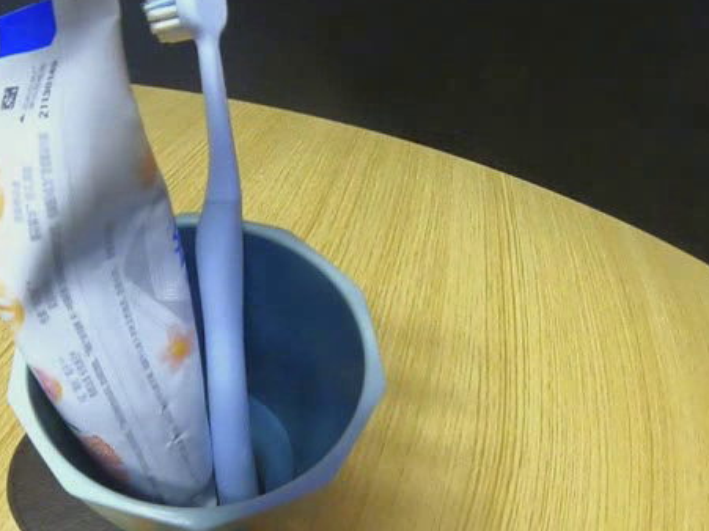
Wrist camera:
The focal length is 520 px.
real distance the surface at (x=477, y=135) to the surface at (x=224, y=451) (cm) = 40.4
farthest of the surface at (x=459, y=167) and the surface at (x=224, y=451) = surface at (x=459, y=167)
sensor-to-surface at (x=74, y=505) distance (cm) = 13.8
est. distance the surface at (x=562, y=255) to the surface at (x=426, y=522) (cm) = 25.6
